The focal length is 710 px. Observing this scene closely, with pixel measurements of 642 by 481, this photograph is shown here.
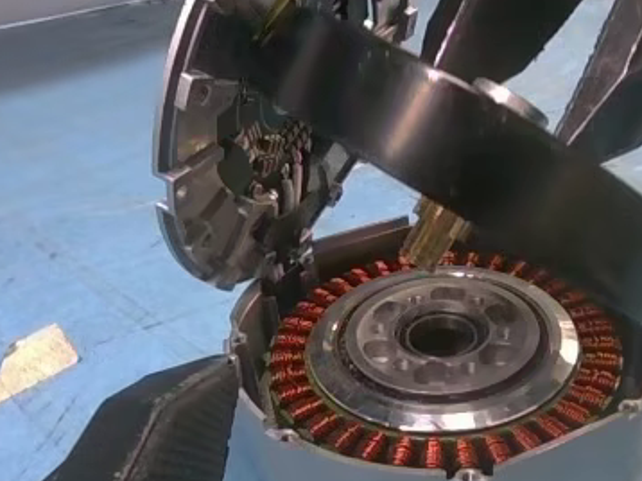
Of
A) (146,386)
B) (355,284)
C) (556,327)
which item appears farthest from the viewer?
(355,284)

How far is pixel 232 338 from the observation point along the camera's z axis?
6.18 inches

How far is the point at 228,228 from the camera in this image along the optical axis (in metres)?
0.15

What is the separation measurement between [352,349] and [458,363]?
2.4 centimetres

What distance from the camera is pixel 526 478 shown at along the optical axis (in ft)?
0.38

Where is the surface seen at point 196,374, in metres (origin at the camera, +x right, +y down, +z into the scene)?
(-0.016, 0.018, 0.094)

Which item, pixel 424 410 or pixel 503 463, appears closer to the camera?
pixel 503 463

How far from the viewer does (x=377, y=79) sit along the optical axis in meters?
0.10

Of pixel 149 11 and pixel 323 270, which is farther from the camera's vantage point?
pixel 149 11

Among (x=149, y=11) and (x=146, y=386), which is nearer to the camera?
(x=146, y=386)

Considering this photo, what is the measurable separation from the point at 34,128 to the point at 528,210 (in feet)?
1.16

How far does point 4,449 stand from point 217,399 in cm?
10.9

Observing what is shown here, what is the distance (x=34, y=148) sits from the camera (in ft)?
1.21

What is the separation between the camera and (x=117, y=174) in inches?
12.88

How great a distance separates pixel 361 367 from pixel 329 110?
0.210ft

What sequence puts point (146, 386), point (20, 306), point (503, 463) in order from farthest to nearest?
point (20, 306), point (503, 463), point (146, 386)

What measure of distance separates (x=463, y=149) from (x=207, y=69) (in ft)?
0.16

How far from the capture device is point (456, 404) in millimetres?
136

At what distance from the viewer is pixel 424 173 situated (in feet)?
0.32

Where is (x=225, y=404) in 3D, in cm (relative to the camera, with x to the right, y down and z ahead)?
(-1.3, 2.3, 10.0)

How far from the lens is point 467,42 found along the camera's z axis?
135 millimetres

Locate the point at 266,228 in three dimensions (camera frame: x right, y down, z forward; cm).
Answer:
(-1.2, -0.2, 16.6)

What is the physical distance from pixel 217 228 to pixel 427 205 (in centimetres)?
4.4
